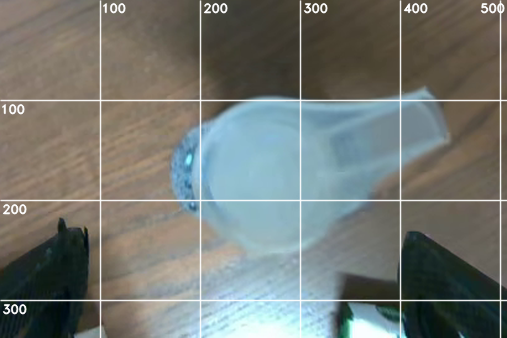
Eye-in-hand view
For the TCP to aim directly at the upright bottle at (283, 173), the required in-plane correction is 9 mm right and 22 mm up.
